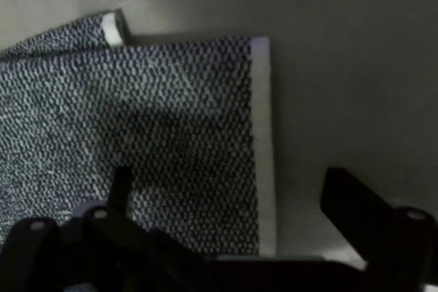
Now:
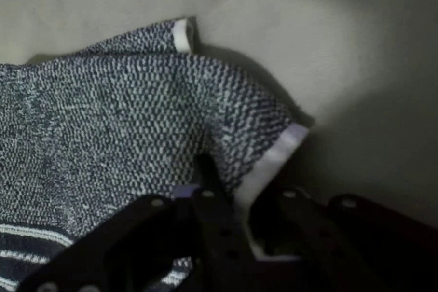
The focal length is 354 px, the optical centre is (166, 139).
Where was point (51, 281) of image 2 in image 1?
on the gripper
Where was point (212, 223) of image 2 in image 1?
on the gripper
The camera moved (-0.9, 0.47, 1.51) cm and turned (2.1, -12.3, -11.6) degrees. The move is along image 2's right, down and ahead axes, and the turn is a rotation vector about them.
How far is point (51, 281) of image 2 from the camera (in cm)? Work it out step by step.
In image 1: it moves with the camera, so can't triangulate
Depth ≈ 8.6 cm
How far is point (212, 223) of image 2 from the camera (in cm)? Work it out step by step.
In image 1: it moves with the camera, so can't triangulate
Depth ≈ 10.2 cm
